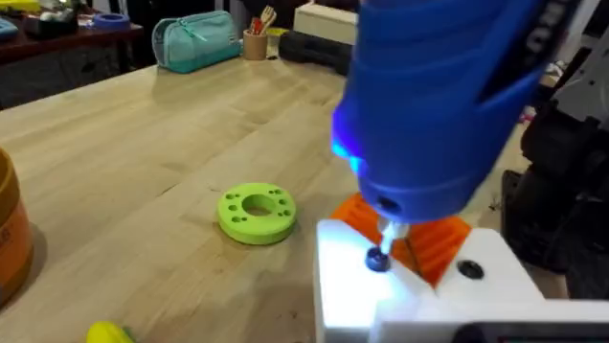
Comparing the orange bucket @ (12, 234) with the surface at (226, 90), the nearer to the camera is the orange bucket @ (12, 234).
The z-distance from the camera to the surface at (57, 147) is 45.7 centimetres.
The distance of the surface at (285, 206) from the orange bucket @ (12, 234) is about 24.0 centimetres.
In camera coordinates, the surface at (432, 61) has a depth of 6.9 centimetres.
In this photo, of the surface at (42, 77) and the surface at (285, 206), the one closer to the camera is the surface at (285, 206).
